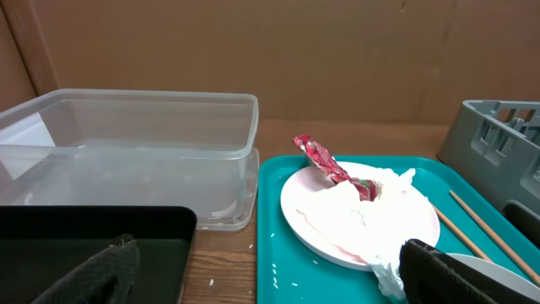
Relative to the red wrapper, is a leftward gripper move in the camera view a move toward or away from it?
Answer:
away from
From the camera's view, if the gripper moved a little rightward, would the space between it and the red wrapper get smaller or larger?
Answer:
smaller
